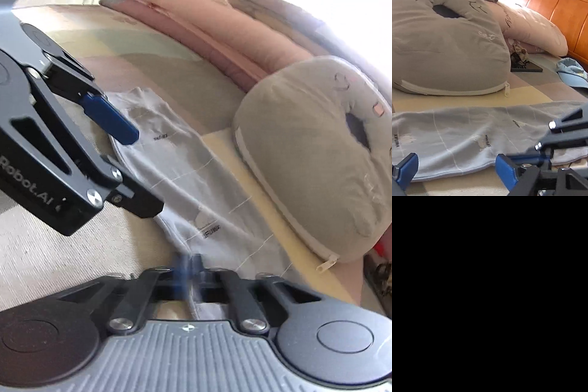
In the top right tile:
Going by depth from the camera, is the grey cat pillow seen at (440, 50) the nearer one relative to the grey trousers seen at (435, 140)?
no
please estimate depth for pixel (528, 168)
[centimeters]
10.2 centimeters
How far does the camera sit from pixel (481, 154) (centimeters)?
20.4 centimeters
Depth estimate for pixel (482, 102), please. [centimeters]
31.6 centimeters
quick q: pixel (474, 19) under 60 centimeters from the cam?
yes
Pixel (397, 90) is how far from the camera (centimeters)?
27.3 centimeters
